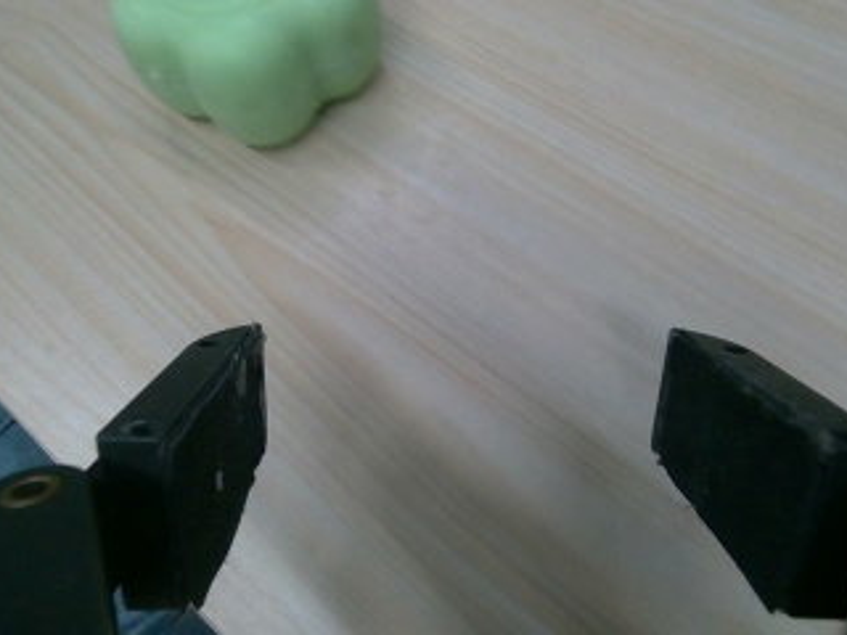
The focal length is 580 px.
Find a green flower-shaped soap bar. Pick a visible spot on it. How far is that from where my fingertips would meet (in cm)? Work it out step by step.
Where the fingertips would meet: at (449, 350), depth ≈ 11.2 cm
Green flower-shaped soap bar: at (242, 62), depth ≈ 12.9 cm
Forward = object depth − fingertip depth = 12.9 − 11.2 = 1.7 cm
Right of the fingertips ≈ -4.5 cm
Down from the fingertips ≈ -6.4 cm
Distance = √(forward² + right² + down²) = √(1.7² + (-4.5)² + (-6.4)²) = 8.0 cm
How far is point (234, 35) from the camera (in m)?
0.13
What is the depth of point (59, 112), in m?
0.17
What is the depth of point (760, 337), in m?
0.13
